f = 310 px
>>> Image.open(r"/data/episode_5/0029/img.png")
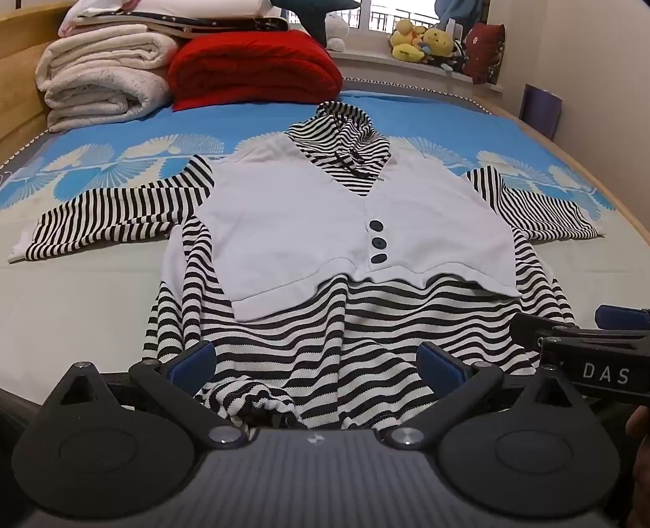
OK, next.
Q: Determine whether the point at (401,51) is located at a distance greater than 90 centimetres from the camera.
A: Yep
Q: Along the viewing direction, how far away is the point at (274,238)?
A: Approx. 39 centimetres
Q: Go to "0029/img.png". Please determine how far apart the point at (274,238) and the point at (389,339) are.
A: Approx. 19 centimetres
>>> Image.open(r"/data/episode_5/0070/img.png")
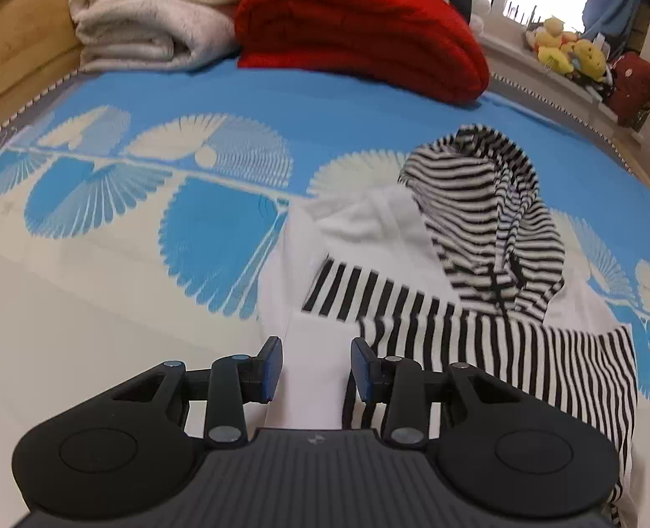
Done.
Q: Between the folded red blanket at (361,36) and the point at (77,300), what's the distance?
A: Approx. 67 centimetres
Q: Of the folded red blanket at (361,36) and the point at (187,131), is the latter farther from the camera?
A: Nope
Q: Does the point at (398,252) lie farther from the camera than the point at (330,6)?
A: Nope
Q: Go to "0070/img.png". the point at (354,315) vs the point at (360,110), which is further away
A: The point at (360,110)
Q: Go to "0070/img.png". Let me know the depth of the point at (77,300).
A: Approx. 24 centimetres
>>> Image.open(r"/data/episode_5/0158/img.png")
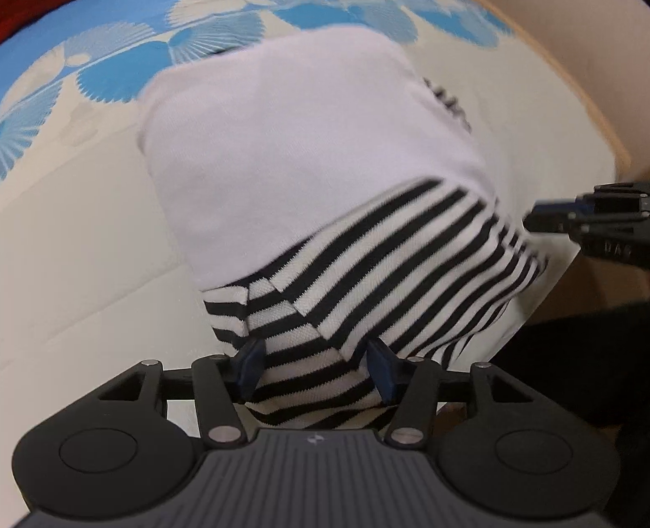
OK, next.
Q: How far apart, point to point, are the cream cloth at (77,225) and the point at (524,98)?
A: Approx. 65 centimetres
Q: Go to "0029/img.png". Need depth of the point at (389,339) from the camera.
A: Approx. 30 centimetres
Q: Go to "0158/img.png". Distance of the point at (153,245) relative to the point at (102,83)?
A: Approx. 26 centimetres
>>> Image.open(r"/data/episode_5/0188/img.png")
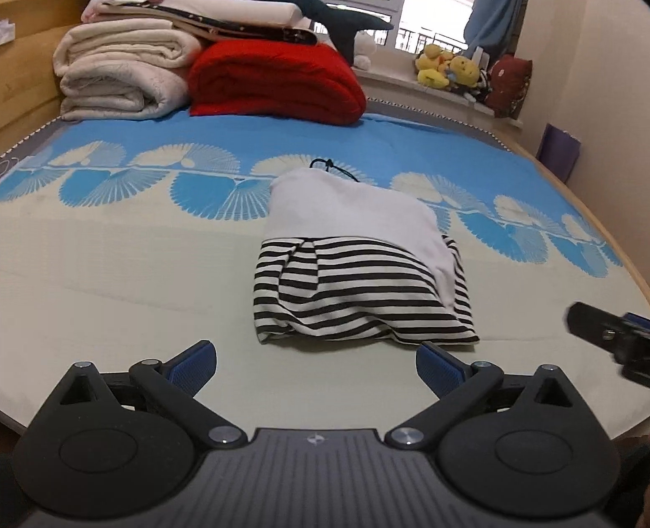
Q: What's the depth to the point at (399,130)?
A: Approx. 103 centimetres
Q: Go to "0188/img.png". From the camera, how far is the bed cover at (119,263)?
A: Approx. 37 centimetres
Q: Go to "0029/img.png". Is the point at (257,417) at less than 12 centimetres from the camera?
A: Nope
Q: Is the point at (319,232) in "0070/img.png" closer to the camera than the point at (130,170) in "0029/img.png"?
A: Yep
